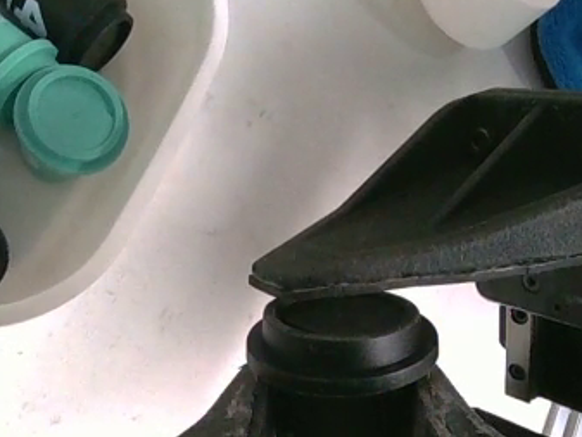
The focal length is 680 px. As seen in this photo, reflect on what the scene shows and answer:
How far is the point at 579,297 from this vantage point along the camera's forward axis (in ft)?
0.568

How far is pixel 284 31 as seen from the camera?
32.9 centimetres

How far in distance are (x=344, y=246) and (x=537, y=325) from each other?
90 millimetres

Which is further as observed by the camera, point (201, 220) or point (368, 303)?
point (201, 220)

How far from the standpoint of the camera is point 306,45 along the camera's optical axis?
0.333m

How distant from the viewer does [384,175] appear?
0.162 m

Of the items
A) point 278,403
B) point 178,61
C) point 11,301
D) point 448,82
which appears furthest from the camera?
point 448,82

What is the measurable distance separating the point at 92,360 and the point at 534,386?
0.158m

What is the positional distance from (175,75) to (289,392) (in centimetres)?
15.7

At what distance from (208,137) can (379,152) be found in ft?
0.299

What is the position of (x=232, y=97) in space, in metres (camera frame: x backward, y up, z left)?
(-0.307, 0.053, 0.026)

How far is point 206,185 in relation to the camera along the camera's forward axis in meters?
0.291

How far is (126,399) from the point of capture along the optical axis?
25.5cm

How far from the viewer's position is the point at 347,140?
334 millimetres

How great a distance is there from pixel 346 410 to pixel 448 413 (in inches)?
0.75

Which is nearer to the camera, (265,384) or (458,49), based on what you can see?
(265,384)

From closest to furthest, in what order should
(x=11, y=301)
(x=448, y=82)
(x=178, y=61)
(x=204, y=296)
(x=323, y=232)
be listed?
(x=323, y=232) → (x=11, y=301) → (x=178, y=61) → (x=204, y=296) → (x=448, y=82)

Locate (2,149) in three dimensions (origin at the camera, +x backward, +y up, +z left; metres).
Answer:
(-0.251, 0.025, 0.105)

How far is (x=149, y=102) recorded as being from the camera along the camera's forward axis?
0.827ft

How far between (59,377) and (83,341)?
0.016 m

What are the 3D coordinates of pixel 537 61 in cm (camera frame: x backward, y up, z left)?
(-41.1, 9.3, -14.8)

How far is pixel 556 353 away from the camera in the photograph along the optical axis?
7.91 inches
